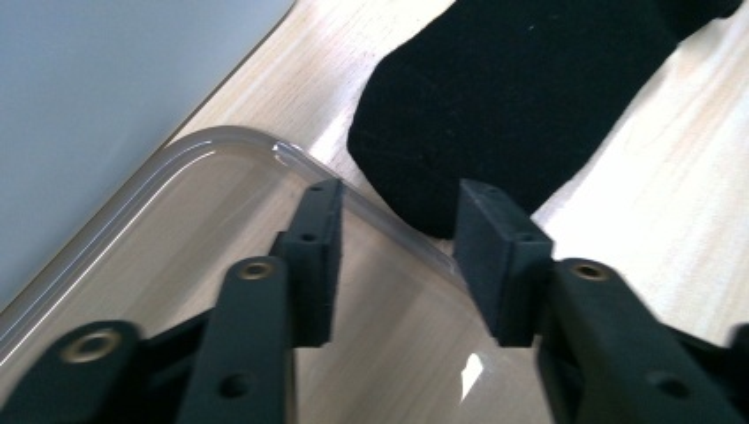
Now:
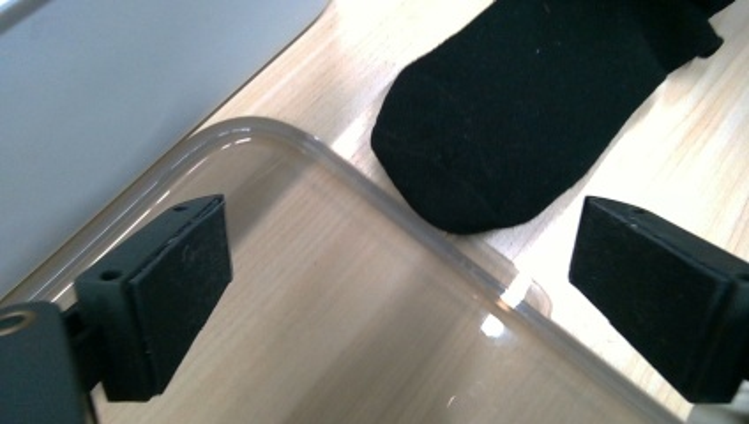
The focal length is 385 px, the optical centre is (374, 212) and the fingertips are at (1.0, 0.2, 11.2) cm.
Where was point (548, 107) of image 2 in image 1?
[544, 90]
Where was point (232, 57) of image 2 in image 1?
[197, 67]
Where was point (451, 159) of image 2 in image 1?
[434, 158]
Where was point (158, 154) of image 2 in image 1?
[127, 173]
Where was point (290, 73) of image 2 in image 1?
[263, 74]
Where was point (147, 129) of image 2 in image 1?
[109, 151]
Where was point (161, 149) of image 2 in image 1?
[130, 168]
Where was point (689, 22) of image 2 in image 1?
out of view
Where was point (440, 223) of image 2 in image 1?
[425, 228]
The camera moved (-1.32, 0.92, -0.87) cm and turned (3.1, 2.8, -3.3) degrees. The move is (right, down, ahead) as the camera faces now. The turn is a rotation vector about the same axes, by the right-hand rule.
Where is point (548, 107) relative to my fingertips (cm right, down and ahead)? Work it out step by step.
Match in image 1: (544, 90)
Lens distortion: small
With the camera's turn undone = (544, 90) rotated by (-3.1, -2.8, 3.3) degrees = (526, 124)
Disparity in x = 526 - 548 = -22 px
Pixels from centre = 526 - 374 = 152 px
Depth = (focal length * move right - pixels from centre * move ahead) / disparity = (385 * (-1.32) - 152 * (-0.87)) / (-22) = (-508.2 - (-132.24)) / (-22) = -375.96 / (-22) = 17.1 cm
Right of the camera = (x - centre x) * depth / focal length = (548 - 374) * 17.1 / 385 = 7.7 cm
Down from the camera = (y - centre y) * depth / focal length = (107 - 212) * 17.1 / 385 = -4.7 cm
Offset = (right, down, depth) - fingertips = (7.7, -4.7, 17.1) - (1.0, 0.2, 11.2) = (6.7, -4.9, 5.9) cm
Would the fingertips close on that exact spot? no
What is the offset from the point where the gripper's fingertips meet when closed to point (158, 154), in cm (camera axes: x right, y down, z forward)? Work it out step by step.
Match in image 1: (127, 173)
Lens distortion: small
With the camera's turn undone = (127, 173) rotated by (-3.1, -2.8, 3.3) degrees = (103, 178)
Disparity in x = 103 - 158 = -55 px
Pixels from centre = 103 - 374 = -271 px
Depth = (focal length * move right - pixels from centre * move ahead) / disparity = (385 * (-1.32) - (-271) * (-0.87)) / (-55) = (-508.2 - 235.77) / (-55) = -743.97 / (-55) = 13.5 cm
Right of the camera = (x - centre x) * depth / focal length = (158 - 374) * 13.5 / 385 = -7.6 cm
Down from the camera = (y - centre y) * depth / focal length = (154 - 212) * 13.5 / 385 = -2.0 cm
Offset = (right, down, depth) - fingertips = (-7.6, -2.0, 13.5) - (1.0, 0.2, 11.2) = (-8.6, -2.2, 2.3) cm
Would the fingertips close on that exact spot? no
